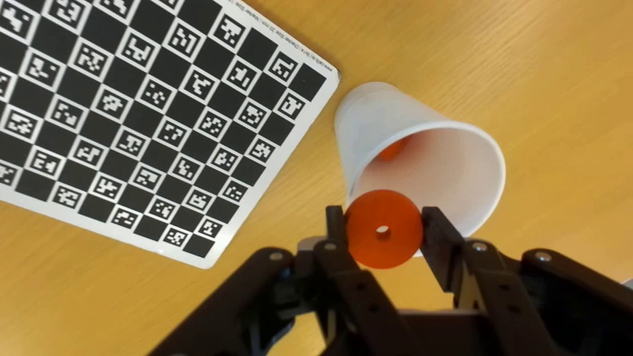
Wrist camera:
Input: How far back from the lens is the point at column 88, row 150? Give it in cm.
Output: 24.4 centimetres
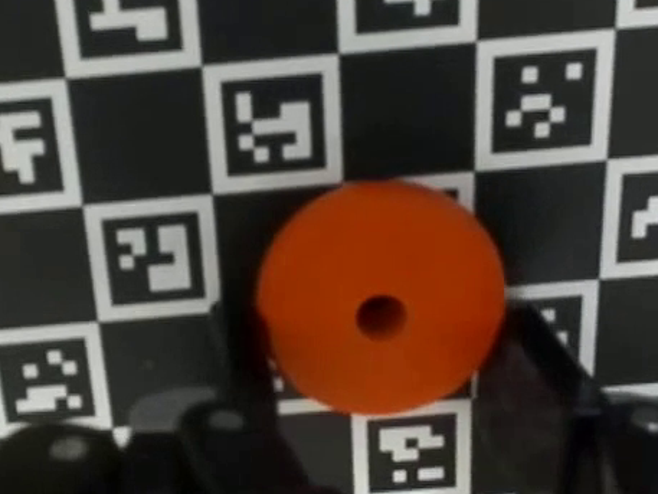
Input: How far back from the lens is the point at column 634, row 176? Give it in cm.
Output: 16.7 centimetres
